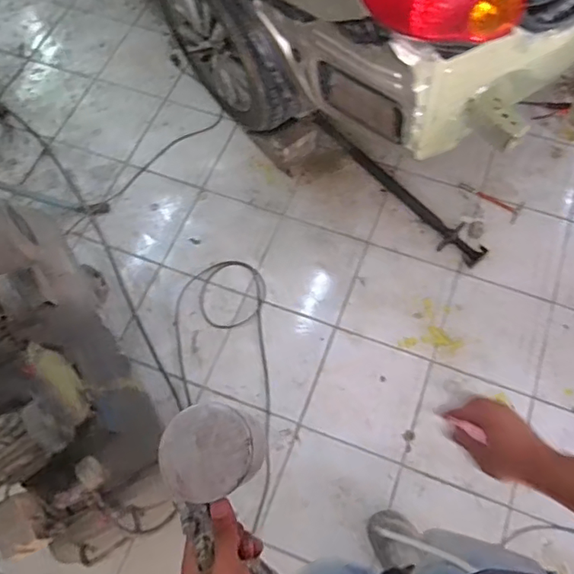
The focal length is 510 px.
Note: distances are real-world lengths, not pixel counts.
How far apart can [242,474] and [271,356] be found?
1.149 meters

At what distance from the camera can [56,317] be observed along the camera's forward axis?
4.145 ft

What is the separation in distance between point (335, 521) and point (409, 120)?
1053 mm

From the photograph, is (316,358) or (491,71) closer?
(491,71)

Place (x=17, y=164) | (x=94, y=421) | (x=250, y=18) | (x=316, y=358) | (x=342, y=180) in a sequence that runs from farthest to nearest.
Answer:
(x=17, y=164)
(x=342, y=180)
(x=316, y=358)
(x=250, y=18)
(x=94, y=421)

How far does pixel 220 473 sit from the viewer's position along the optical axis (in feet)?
1.434

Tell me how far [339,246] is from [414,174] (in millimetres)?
418

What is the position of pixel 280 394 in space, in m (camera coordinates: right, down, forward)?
(-0.012, 0.318, 1.549)

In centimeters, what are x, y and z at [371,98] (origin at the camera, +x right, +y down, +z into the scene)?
(21.5, -47.6, 122.9)

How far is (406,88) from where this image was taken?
1.062 m

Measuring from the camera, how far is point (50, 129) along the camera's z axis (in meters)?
2.036

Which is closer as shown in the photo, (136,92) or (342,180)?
(342,180)

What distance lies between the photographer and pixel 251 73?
1.466 m

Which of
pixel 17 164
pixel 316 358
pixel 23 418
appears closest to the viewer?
pixel 23 418

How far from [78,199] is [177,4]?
750mm

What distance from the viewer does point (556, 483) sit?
51.4 cm

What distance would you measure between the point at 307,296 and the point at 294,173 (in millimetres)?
485

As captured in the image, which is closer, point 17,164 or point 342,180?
point 342,180

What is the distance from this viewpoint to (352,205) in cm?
171.8

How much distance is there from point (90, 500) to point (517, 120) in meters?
1.271

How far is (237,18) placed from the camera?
129.7 cm

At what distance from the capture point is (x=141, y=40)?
2.137 m

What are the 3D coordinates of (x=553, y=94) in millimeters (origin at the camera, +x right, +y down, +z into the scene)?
(1107, -802, 1948)
